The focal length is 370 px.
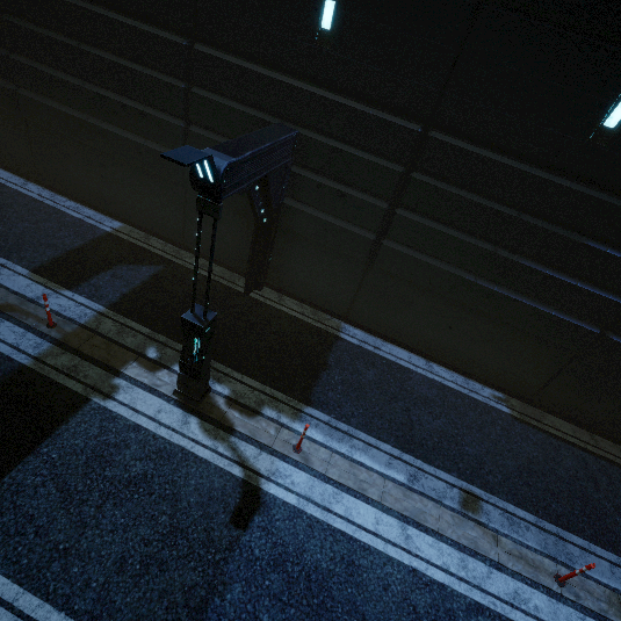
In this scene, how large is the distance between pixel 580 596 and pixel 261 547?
20.7 feet

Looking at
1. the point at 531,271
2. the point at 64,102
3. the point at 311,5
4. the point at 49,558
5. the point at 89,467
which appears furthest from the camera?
the point at 64,102

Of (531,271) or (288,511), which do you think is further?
(531,271)

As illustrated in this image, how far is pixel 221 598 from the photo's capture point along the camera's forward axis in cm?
598

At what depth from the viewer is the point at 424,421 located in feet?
31.6

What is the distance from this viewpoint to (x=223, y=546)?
21.3 feet

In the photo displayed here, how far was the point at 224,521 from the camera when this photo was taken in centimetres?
678

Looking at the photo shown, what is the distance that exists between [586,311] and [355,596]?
8.04 metres

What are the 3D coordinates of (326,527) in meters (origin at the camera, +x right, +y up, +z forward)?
(0.31, -4.08, 7.14)

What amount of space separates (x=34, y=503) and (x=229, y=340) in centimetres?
501

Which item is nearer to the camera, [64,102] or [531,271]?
[531,271]

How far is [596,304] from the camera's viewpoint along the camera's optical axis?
8.81 meters

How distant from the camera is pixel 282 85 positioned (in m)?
8.48

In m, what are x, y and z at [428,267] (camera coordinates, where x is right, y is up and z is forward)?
(3.12, 1.14, 9.73)

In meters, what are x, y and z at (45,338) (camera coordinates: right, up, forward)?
(-6.11, -0.63, 8.63)

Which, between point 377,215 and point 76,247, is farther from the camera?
point 76,247

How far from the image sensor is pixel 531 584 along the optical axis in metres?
7.36

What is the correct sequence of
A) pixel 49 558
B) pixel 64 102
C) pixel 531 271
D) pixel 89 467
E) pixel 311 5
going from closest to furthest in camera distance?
pixel 49 558 < pixel 89 467 < pixel 311 5 < pixel 531 271 < pixel 64 102

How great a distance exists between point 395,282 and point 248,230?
4660 millimetres

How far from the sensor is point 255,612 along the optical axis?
5964 millimetres

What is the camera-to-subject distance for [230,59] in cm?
859

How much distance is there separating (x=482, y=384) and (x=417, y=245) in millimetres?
4911

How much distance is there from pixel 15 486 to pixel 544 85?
1204 cm
